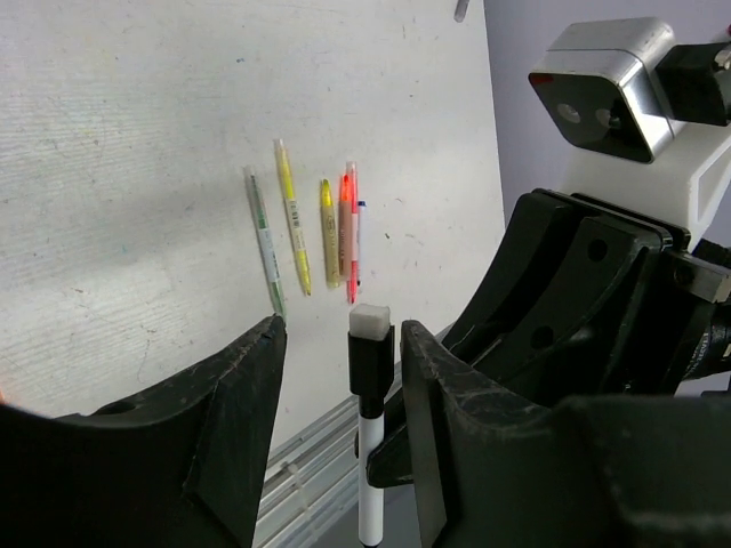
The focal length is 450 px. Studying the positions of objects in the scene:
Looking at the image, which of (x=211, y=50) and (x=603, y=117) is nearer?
(x=603, y=117)

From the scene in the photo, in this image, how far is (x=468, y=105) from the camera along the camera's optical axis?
0.605 m

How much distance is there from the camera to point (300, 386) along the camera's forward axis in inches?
17.32

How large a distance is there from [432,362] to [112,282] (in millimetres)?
281

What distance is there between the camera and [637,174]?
0.154 meters

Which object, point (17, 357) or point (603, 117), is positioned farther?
point (17, 357)

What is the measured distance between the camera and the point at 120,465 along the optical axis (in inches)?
2.02

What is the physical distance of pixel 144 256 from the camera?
324 mm

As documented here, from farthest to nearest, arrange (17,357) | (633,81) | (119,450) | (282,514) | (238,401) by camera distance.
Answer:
(282,514) > (17,357) > (633,81) > (238,401) > (119,450)

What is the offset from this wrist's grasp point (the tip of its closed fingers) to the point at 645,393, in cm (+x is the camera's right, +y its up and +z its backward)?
(10.7, -2.4, -0.7)

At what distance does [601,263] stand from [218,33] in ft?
1.102

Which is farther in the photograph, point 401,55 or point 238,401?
point 401,55

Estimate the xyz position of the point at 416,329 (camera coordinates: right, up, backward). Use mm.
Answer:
(17, -15, -131)

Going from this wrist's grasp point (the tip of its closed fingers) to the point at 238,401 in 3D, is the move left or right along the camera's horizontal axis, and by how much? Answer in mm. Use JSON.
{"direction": "left", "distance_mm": 21}

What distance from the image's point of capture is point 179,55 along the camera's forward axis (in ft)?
1.079

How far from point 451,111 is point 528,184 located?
19.7cm

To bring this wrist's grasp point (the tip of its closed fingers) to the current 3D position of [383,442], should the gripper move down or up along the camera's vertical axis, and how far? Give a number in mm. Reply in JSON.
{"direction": "down", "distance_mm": 42}

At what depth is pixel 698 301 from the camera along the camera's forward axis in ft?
0.453

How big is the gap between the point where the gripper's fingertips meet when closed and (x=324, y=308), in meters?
0.305

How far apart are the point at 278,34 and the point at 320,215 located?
162mm

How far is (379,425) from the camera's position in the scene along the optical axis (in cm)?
15.8

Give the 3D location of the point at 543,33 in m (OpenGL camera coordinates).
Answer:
(0.256, 0.337, -0.610)

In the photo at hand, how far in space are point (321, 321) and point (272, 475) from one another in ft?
0.508

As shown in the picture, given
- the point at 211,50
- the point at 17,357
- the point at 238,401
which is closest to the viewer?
the point at 238,401

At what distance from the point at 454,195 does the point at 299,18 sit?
0.294m

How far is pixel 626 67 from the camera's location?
0.129m

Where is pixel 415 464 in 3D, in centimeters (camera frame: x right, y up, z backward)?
(1.5, -4.7, -11.3)
